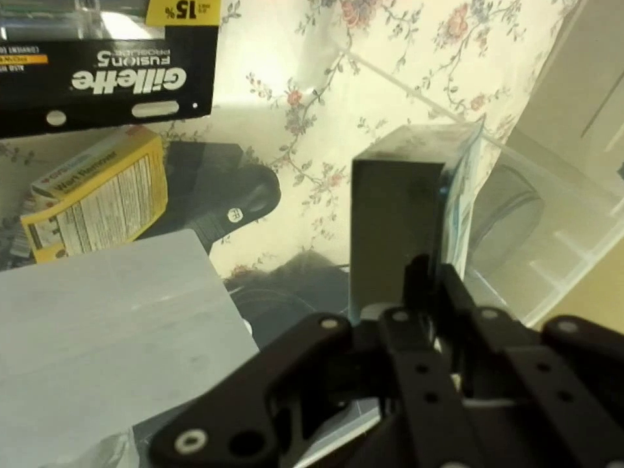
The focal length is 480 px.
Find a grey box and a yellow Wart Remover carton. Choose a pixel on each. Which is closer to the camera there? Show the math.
Grey box: at (392, 215), depth ≈ 14.1 cm
Yellow Wart Remover carton: at (99, 194), depth ≈ 30.4 cm
Compare the depths: 14.1 < 30.4
Closer: grey box
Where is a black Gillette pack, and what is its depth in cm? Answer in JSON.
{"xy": [138, 84], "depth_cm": 30.3}
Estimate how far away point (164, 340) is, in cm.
24.4
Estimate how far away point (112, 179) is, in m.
0.309
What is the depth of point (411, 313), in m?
0.129
